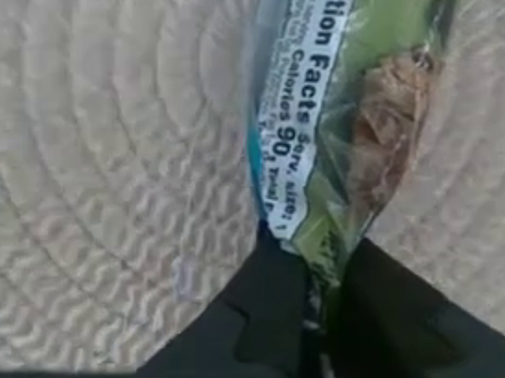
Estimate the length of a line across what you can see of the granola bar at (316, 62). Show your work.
Actual size ≈ 3.1 cm
Edge pixels: (254, 47), (428, 89)
Apparent size = √((428 − 254)² + (89 − 47)²) = 179 px
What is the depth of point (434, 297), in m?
0.077
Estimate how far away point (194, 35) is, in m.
0.125
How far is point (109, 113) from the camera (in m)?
0.123
